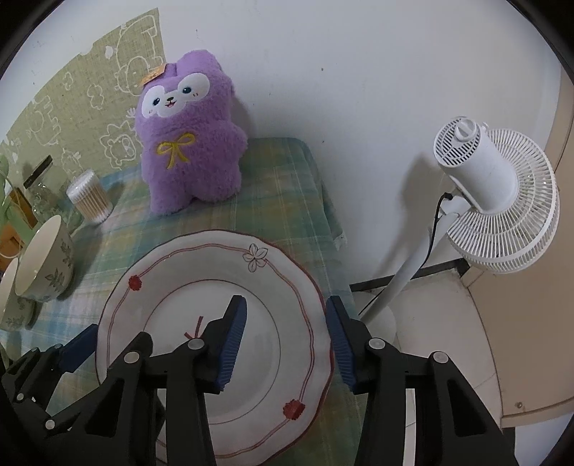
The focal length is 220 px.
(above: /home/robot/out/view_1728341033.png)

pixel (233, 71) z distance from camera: 24.1 centimetres
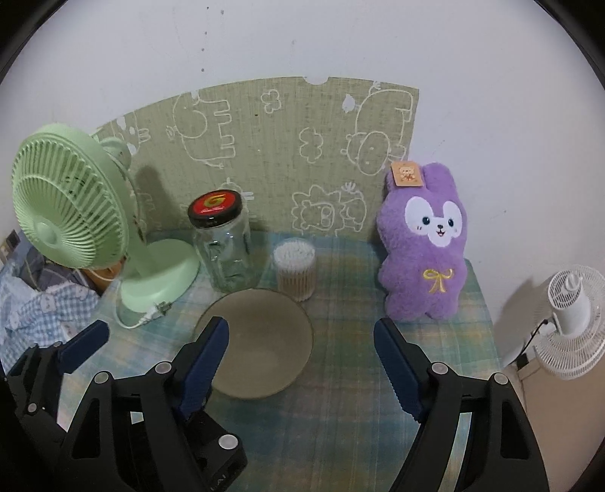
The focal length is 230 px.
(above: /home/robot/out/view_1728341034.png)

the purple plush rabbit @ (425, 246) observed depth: 25.6 centimetres
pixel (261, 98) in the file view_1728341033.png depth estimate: 28.4 centimetres
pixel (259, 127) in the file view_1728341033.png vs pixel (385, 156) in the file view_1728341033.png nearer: pixel (259, 127) in the file view_1728341033.png
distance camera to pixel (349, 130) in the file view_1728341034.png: 28.3 centimetres
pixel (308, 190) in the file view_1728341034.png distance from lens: 36.0 centimetres
